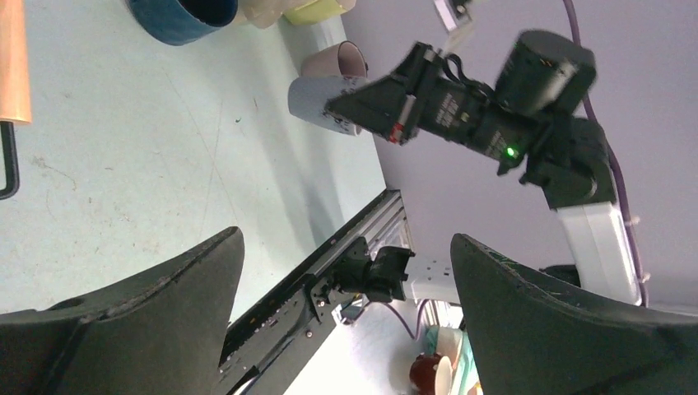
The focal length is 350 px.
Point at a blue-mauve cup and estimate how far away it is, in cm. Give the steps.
Location: (178, 20)
Opposite edges: (139, 22), (230, 22)
Apparent size = 230 - 139 = 91 px
Actual size ≈ 10.2 cm
Distance from the camera = focal length * actual size / apparent size = 350 * 10.2 / 91 = 39.2 cm
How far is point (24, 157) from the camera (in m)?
0.313
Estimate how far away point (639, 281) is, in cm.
38.6
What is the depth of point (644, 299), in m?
0.398
